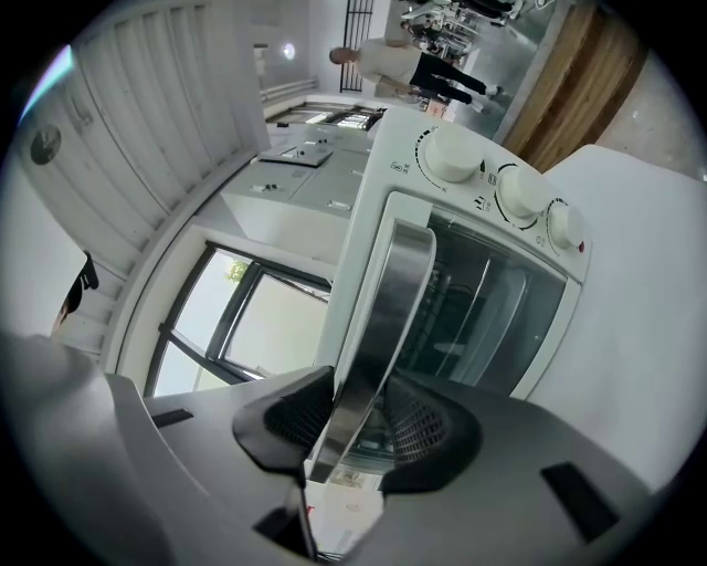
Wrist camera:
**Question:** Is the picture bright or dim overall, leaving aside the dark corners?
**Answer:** It is bright overall, with plenty of light across the room.

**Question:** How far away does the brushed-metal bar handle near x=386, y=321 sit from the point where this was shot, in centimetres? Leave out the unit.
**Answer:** 7.5

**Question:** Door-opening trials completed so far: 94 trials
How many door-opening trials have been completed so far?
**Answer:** So far, 94 trials have been completed.

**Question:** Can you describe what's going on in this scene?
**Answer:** A gripper with black textured fingers is at the metal handle of a white countertop oven, seen through a wide fisheye lens. The view is tilted on its side, with windows and a pale panelled surface to the left. A person in a light top and dark trousers stands in the background.

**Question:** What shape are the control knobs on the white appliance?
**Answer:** Round

